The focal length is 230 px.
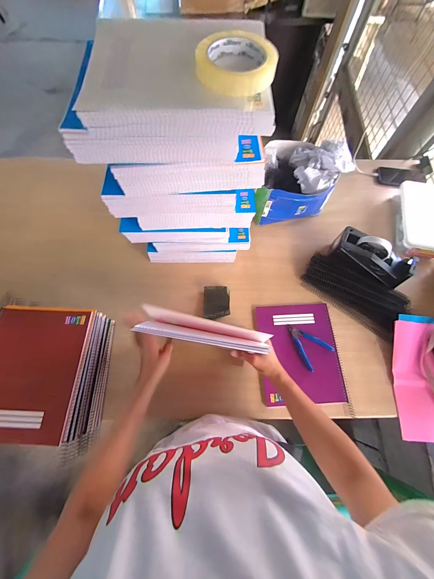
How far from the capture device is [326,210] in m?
0.773

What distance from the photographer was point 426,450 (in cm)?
85.6

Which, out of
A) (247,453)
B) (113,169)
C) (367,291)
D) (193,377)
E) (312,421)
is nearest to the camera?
(247,453)

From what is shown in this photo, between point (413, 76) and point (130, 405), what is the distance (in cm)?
143.6

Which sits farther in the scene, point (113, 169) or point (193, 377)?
point (193, 377)

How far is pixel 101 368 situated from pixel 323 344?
0.560m

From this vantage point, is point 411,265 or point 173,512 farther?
point 411,265

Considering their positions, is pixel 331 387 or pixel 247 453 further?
pixel 331 387

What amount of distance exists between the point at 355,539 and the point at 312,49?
9.112ft

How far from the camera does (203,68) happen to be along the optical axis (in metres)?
0.297

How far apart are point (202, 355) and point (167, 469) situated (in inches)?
14.72

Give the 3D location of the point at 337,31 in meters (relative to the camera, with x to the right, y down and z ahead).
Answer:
(0.755, -1.611, 1.436)

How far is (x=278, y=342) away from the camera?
60.3 cm

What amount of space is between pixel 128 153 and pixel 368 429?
1.493 m

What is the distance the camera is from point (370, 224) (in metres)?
0.743

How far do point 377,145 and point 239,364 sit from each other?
120.3 centimetres

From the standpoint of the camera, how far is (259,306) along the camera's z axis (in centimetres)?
64.7

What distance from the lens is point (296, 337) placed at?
60.9cm

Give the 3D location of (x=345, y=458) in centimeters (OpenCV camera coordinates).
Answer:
(20.6, 27.1, 36.7)

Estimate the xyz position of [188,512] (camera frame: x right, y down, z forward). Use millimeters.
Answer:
(-25, 194, 200)

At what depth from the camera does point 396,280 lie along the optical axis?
0.629 meters

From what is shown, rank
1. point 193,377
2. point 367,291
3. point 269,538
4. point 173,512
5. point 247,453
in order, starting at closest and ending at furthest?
point 269,538 < point 173,512 < point 247,453 < point 193,377 < point 367,291

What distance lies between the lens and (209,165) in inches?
14.76
